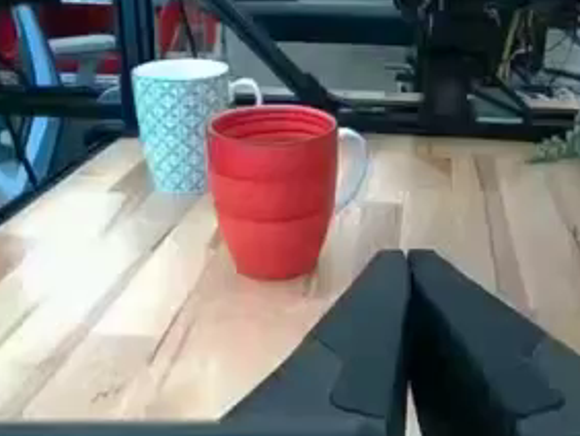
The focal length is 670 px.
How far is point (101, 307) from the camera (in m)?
0.420
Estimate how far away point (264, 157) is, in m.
0.412
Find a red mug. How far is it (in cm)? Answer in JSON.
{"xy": [249, 188], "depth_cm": 42.2}
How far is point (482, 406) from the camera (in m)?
0.067
